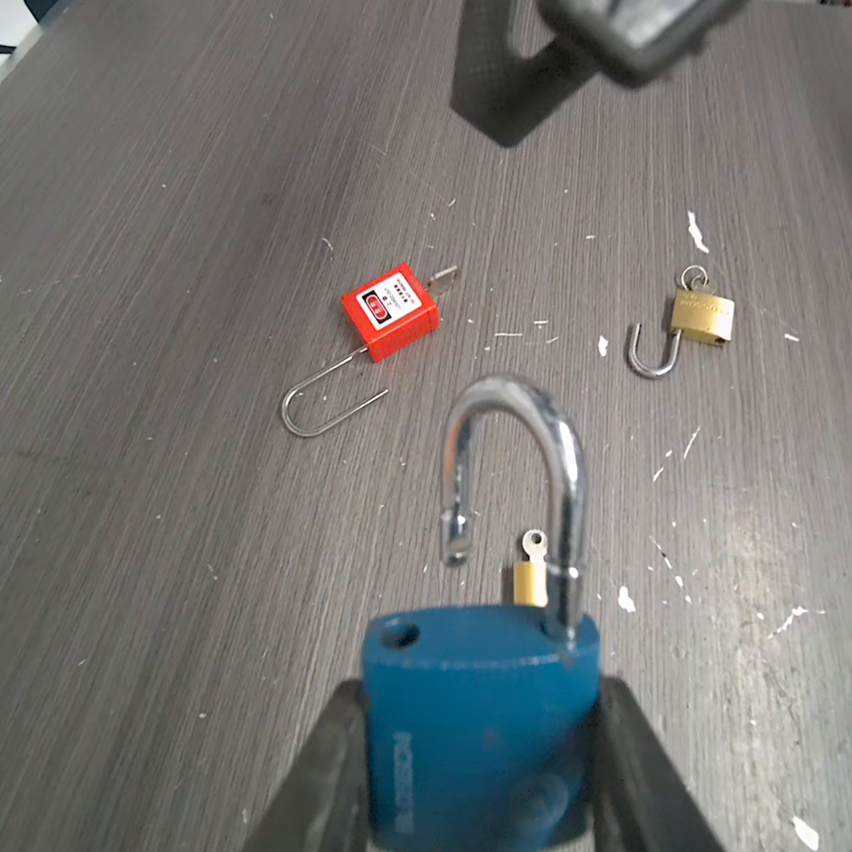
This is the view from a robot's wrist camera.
Measure the width of the red lock at (394,311) from the image. 4.6 centimetres
What's the distance from my viewpoint to the red lock at (394,311)? 31.5 centimetres
Checking: how far is the blue padlock at (481,680) from my camera right now? 8.3 centimetres
Measure the red lock at (394,311) to the blue padlock at (481,680), straight line. 25.3 centimetres
